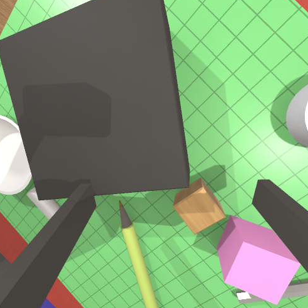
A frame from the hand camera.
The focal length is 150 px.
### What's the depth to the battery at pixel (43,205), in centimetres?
Looks like 15.7 cm.

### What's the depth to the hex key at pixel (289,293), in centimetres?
Looks like 11.6 cm.

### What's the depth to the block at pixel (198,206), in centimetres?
Looks like 10.6 cm.

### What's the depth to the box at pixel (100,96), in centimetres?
Looks like 9.3 cm.

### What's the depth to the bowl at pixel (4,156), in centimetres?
Looks like 17.3 cm.

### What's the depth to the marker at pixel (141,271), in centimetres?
Looks like 14.2 cm.

